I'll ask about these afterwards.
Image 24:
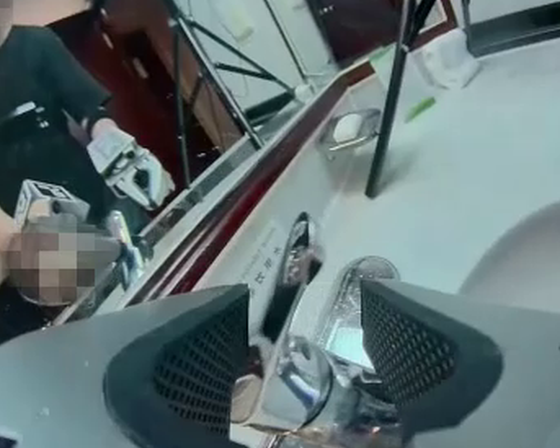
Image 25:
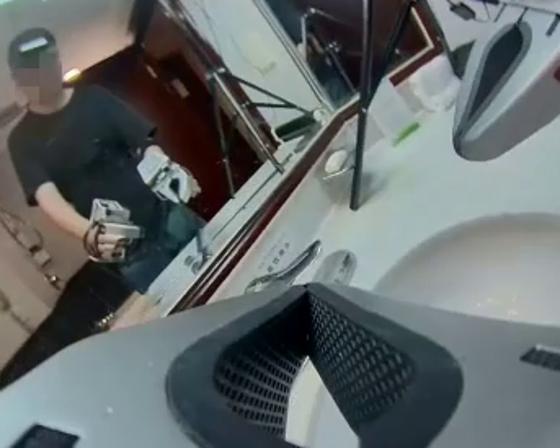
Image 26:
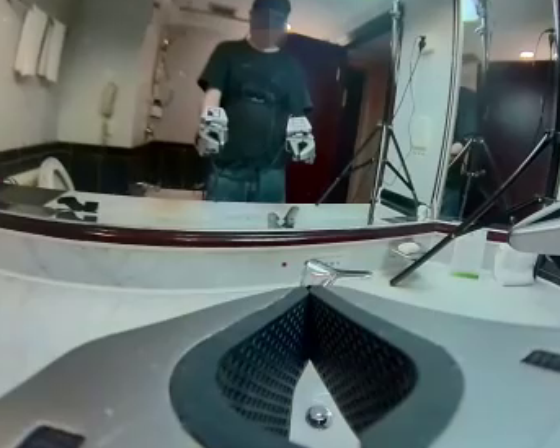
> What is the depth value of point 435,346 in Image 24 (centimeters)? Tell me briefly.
Somewhere near 7.1 centimetres.
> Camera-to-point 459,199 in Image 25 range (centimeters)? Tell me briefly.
31.8 centimetres from the camera.
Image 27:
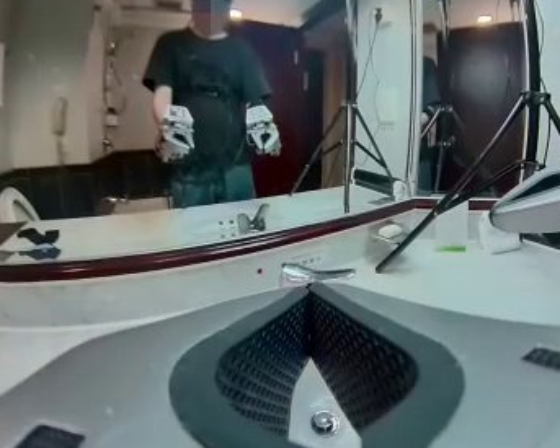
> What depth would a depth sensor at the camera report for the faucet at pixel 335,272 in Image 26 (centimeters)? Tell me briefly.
44.2 centimetres.
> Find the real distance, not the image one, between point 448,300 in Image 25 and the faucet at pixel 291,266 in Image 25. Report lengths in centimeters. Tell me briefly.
Around 25.4 centimetres.
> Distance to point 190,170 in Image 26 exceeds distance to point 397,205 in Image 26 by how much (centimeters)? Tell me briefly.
My estimate is 89.2 centimetres.
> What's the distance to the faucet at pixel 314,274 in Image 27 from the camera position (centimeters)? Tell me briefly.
That's 40.0 centimetres.
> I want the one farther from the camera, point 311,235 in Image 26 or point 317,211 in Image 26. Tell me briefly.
The more distant is point 317,211 in Image 26.
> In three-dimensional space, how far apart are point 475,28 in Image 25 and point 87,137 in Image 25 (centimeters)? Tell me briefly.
The distance is about 129.9 centimetres.
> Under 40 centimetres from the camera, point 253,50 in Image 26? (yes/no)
no
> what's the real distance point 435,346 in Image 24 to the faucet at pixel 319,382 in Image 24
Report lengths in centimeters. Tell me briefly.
They're about 7.1 centimetres apart.
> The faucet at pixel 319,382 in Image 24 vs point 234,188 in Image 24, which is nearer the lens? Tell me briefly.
Closer: the faucet at pixel 319,382 in Image 24
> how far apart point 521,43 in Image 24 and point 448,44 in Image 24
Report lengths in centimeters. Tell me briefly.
Around 23.9 centimetres, point to point.
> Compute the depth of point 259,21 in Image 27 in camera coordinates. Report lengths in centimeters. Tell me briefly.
142.2 centimetres, roughly.
